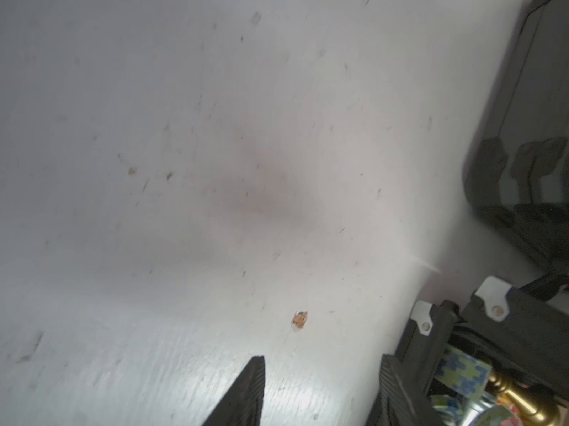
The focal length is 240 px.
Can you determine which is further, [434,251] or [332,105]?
[434,251]

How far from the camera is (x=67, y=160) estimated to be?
0.368 feet

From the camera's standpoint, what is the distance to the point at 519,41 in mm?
201

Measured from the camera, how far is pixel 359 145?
0.158m

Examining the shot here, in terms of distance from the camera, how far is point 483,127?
19.6 cm

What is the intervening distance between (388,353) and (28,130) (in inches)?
9.41

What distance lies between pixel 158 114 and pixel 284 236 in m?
0.089

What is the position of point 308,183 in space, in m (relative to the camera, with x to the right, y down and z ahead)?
(0.016, -0.017, 0.148)

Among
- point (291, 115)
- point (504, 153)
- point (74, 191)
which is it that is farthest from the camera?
point (504, 153)

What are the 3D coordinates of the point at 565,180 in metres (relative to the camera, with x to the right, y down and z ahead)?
(0.169, -0.019, 0.134)

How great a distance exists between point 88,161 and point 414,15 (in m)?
0.222

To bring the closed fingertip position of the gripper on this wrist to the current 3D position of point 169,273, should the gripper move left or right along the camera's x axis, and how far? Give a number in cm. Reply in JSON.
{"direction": "left", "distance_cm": 6.4}

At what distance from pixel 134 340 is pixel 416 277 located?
18.6cm

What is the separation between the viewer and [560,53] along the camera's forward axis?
0.163 meters

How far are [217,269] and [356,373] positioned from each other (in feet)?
0.405

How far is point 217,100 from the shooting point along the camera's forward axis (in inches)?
5.15

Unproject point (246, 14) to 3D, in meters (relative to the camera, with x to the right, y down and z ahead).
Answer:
(-0.020, -0.102, 0.134)

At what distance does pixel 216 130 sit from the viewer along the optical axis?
0.429 feet

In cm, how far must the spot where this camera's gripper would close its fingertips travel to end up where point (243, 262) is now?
5.8

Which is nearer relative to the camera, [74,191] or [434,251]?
[74,191]

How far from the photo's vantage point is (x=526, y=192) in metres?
0.150

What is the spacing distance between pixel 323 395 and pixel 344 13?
23.6 cm

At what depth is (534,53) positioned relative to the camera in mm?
181

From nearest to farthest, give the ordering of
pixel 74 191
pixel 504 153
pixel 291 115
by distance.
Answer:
pixel 74 191
pixel 291 115
pixel 504 153

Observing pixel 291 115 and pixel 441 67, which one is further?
pixel 441 67

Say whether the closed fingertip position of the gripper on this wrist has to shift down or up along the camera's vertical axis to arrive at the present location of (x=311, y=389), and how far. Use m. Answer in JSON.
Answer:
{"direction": "down", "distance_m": 0.058}

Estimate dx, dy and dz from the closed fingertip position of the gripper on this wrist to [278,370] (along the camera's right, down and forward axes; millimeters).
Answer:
(-9, 40, 53)
